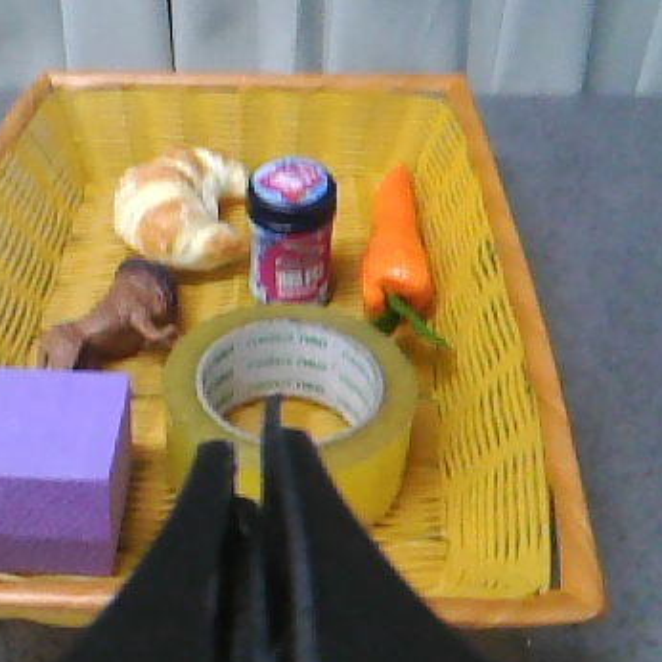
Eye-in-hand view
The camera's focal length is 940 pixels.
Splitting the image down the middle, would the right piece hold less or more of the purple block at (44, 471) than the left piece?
Less
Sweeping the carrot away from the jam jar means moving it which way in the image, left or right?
Right
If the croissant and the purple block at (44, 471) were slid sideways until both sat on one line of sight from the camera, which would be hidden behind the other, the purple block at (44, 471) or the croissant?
The croissant
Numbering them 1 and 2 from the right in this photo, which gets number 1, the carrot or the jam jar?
The carrot
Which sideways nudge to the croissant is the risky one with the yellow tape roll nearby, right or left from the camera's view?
Right
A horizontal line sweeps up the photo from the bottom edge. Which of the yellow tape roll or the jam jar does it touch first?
The yellow tape roll
